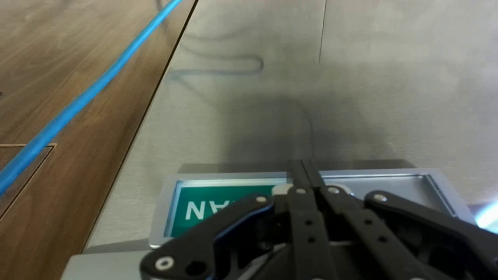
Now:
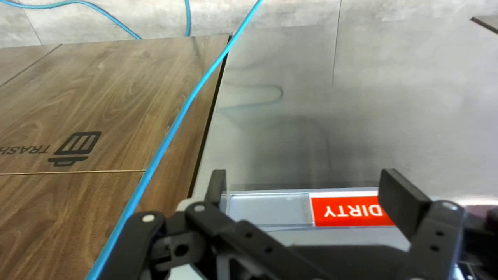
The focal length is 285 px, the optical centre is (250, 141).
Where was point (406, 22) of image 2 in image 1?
out of view
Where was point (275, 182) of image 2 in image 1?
[246, 165]
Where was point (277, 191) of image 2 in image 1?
[249, 177]
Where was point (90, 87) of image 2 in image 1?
[4, 38]
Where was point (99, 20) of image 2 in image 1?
out of view
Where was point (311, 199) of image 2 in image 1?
hidden
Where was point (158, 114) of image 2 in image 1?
[91, 73]
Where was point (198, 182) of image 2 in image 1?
[127, 163]
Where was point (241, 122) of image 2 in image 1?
[203, 85]
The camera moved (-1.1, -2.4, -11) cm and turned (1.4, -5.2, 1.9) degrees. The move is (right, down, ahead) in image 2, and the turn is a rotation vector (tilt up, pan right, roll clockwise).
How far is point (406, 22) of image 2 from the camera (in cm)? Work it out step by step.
In image 1: out of view, so can't triangulate
Depth by eye ≈ 72.4 cm
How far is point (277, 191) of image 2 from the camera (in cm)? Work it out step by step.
In image 1: (249, 177)
Lens distortion: small
With the camera's turn undone = (249, 177) rotated by (-1.4, 5.2, -1.9) degrees = (276, 184)
Shift in y = 184 - 191 = -7 px, too small to triangulate
Depth by eye ≈ 30.4 cm
